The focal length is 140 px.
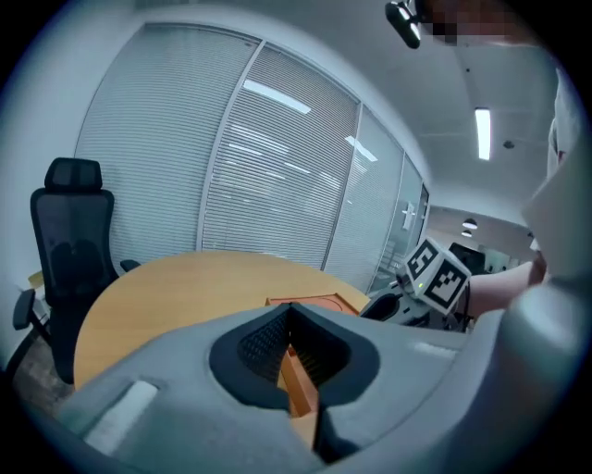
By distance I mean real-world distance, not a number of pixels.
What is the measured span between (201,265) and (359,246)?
1563 millimetres

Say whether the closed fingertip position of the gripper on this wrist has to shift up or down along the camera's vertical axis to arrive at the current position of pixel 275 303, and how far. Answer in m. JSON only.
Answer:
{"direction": "down", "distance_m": 0.121}

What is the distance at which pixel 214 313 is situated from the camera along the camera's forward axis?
12.75 inches

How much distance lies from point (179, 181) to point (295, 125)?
885mm

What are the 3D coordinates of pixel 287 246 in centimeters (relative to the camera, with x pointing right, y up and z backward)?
(-5.0, -9.8, -112.1)

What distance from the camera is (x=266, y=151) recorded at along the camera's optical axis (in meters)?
0.859

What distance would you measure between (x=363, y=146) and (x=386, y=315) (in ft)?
5.205

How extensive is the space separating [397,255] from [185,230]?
119.40 inches

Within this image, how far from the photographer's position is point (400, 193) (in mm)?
1772

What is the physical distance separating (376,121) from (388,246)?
177.0cm

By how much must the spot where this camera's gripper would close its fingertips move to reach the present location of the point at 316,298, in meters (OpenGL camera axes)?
(0.063, -0.141, -0.290)

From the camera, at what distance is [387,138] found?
1384 mm

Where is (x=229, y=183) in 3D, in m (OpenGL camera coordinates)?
(-0.402, 0.323, -0.814)

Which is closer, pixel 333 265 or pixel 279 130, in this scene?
pixel 279 130

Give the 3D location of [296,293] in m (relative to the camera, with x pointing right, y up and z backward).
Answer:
(0.012, -0.238, -0.542)

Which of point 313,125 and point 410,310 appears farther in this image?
point 313,125

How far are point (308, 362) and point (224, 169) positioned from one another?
0.963 m

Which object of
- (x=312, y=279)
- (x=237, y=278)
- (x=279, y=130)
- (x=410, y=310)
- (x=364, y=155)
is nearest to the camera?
(x=410, y=310)

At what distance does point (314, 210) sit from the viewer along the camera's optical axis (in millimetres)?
1152

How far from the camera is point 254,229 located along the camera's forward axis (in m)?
0.965

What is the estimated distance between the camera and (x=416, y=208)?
87.86 inches

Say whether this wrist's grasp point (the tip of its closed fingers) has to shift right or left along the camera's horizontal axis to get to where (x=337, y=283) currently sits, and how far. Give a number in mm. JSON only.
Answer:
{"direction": "right", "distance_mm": 230}

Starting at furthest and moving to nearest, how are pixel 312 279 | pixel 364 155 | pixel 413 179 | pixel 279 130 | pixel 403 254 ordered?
pixel 403 254, pixel 413 179, pixel 364 155, pixel 279 130, pixel 312 279

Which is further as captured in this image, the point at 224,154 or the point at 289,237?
the point at 289,237

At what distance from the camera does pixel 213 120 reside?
25.98 inches

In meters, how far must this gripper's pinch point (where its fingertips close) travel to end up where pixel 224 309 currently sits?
0.357

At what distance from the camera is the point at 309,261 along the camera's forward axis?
1269mm
